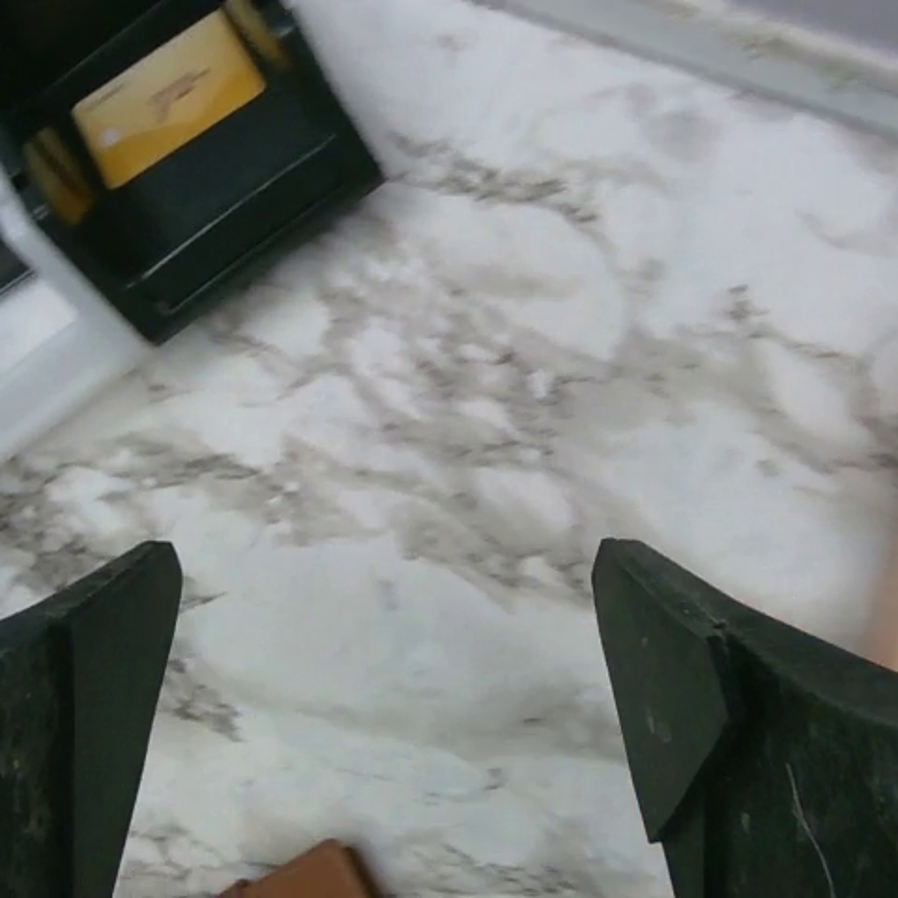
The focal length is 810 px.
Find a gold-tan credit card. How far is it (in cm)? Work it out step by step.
Position in the image: (195, 79)
Edge pixels: (90, 149), (243, 49)
Span in the image = sqrt((243 - 90)^2 + (149 - 49)^2) = 183 px
Actual span ≈ 8.7 cm
Distance = focal length * actual span / span in the image = 810 * 8.7 / 183 = 38.5 cm
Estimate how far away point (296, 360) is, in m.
0.35
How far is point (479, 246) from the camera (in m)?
0.34
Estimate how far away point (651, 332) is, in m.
0.32
